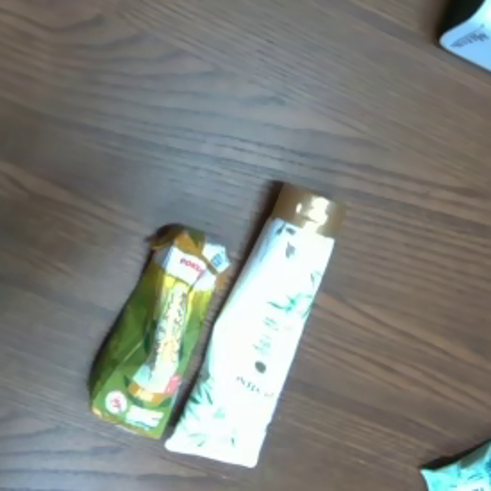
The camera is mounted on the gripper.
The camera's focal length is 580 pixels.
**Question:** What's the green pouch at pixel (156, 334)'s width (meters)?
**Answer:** Roughly 0.058m.

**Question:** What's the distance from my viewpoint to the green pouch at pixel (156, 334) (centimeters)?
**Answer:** Roughly 37.9cm.

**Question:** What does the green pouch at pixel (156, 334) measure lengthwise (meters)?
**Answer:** Roughly 0.141m.

